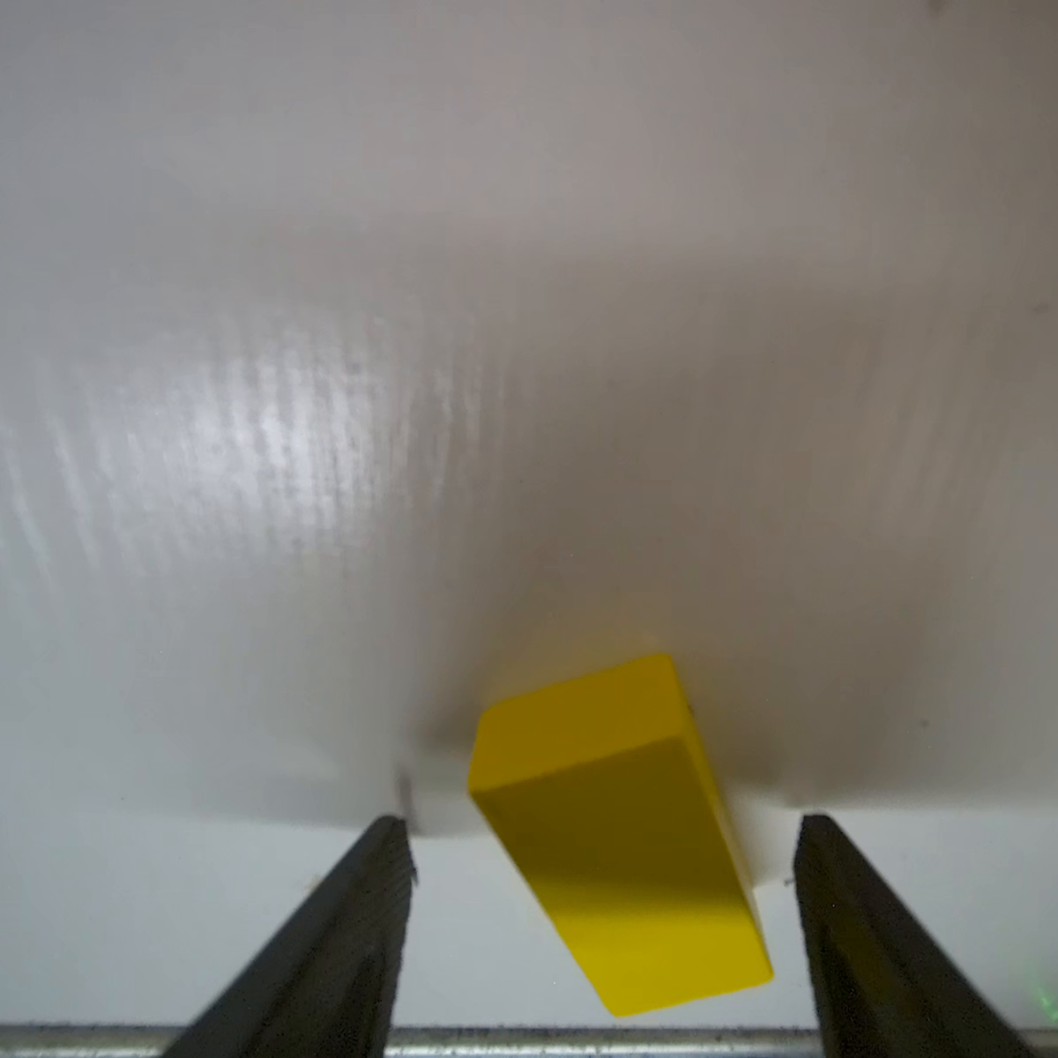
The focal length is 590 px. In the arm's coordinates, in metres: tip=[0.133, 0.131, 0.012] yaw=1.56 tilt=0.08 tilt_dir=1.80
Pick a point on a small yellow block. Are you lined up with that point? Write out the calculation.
Small yellow block: pixel (620, 824)
Spot straight below the gripper: (590, 862)
Error right in the image ≈ 0.004 m
Error up in the image ≈ 0.016 m
Image right, in the arm's axes = (cos(yaw), sin(yaw)) = (cos(1.56), sin(1.56)) = (0.011, 1.000)
Image up, in the arm's axes = (-sin(yaw), cos(yaw)) = (-1.000, 0.011)
Move = error right × image right + error up × image up = 0.004 × (0.011, 1.000) + 0.016 × (-1.000, 0.011) = (-0.016, 0.004) m
Goal = tip + move = (0.133, 0.131) + (-0.016, 0.004) = (0.117, 0.135) m
Distance to move = √((-0.016)² + 0.004²) = 0.016 m
Lined up (within 0.02 m)? 0.016 < 0.02, so yes
